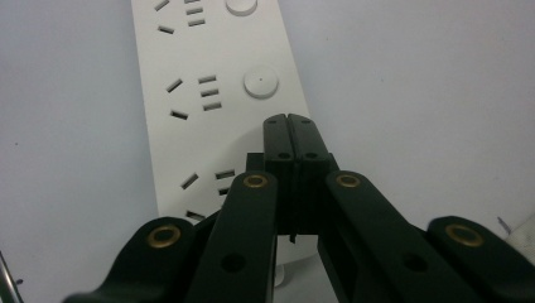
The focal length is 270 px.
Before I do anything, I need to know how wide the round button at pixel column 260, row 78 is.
1.5 centimetres

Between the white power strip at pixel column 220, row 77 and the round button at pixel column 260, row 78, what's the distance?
1.8 centimetres

